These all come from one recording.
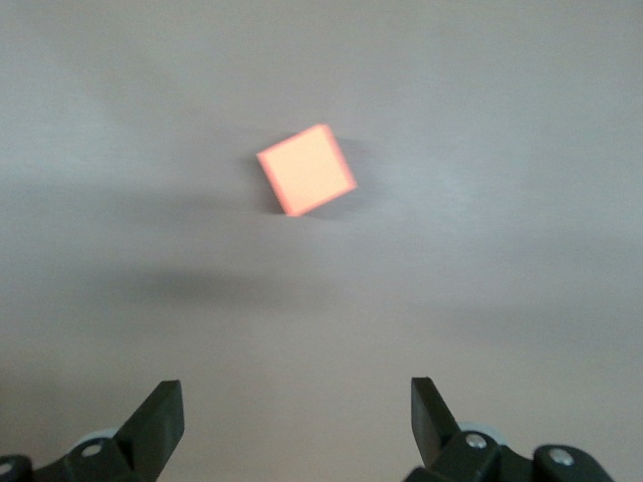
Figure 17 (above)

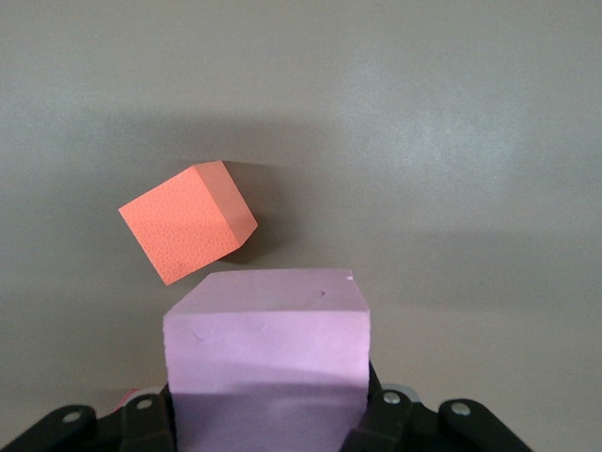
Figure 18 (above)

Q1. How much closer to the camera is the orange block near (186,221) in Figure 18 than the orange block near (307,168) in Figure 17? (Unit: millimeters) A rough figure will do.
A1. 96 millimetres.

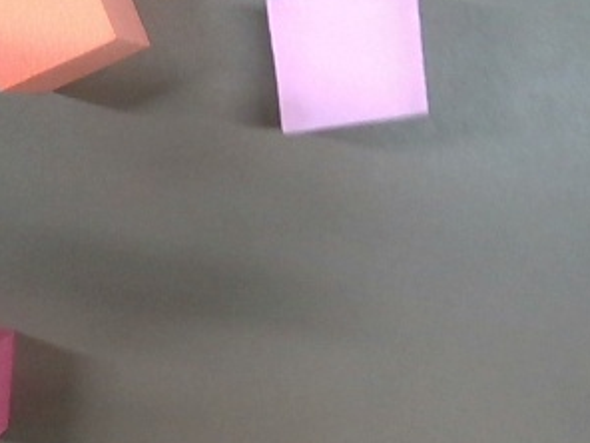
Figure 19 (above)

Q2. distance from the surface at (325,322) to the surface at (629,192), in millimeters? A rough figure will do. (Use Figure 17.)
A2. About 359 millimetres.

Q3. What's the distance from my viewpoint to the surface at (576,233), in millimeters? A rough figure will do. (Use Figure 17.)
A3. About 421 millimetres.

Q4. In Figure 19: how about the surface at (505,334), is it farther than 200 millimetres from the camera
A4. Yes.

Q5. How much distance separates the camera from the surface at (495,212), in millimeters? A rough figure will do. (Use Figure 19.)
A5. About 402 millimetres.

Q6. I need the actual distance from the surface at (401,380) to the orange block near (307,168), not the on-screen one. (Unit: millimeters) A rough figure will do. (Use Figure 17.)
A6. About 257 millimetres.

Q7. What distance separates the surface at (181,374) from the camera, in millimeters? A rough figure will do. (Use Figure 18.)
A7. About 118 millimetres.

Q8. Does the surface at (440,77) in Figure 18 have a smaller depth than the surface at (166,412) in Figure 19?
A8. Yes.

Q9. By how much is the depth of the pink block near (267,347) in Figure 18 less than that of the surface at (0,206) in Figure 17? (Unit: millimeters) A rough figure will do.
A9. 261 millimetres.

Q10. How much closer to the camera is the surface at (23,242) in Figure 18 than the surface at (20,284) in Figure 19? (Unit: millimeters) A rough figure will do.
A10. 109 millimetres.

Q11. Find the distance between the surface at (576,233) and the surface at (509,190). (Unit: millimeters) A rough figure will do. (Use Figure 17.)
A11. About 91 millimetres.

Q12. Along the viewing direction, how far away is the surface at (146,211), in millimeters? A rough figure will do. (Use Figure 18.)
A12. About 234 millimetres.

